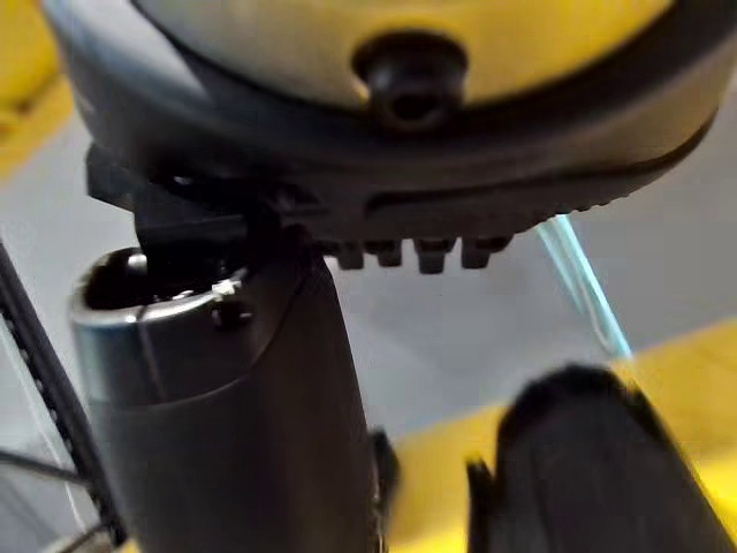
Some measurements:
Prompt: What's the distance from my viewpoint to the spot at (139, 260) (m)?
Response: 0.061 meters

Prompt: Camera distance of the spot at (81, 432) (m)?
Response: 0.622 meters

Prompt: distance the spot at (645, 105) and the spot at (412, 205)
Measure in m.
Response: 0.038 meters

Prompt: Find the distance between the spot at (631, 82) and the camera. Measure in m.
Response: 0.050 meters

